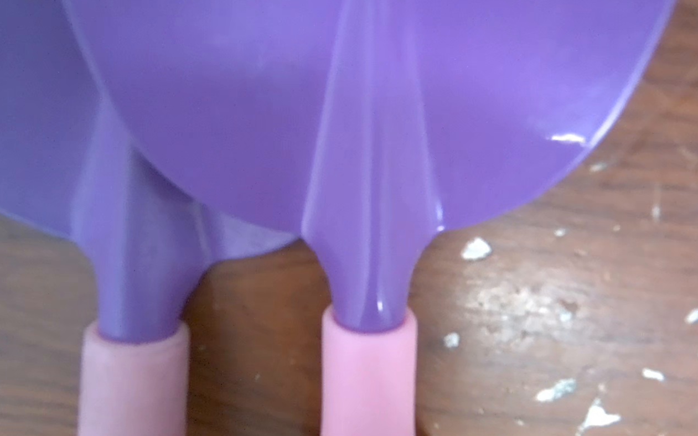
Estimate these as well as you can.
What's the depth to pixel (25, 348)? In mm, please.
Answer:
79 mm
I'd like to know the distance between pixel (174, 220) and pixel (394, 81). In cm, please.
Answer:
4.4 cm
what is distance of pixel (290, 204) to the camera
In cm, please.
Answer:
6.6 cm
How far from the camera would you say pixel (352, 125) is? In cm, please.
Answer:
6.1 cm
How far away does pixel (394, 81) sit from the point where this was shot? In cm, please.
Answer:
5.9 cm
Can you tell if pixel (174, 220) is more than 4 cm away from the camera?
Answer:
yes
